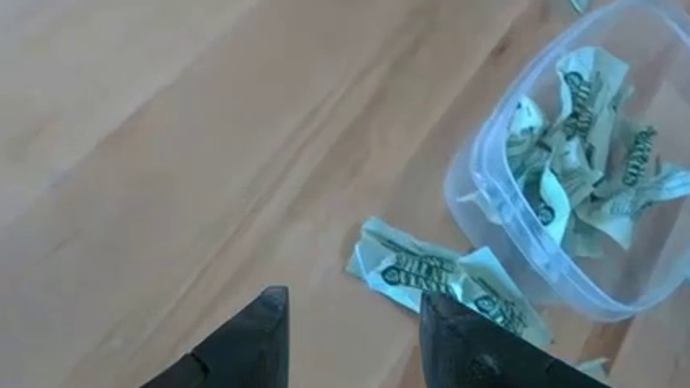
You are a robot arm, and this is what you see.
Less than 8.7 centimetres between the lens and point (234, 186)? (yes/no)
No.
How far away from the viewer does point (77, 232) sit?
About 16.8 centimetres.
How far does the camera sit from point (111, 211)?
I'd say 17.4 centimetres.
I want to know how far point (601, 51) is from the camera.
Its depth is about 25.5 centimetres.
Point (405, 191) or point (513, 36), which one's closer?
Point (405, 191) is closest.
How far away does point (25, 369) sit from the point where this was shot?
15.1 centimetres from the camera.
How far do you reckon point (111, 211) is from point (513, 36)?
I get 20.7 centimetres.
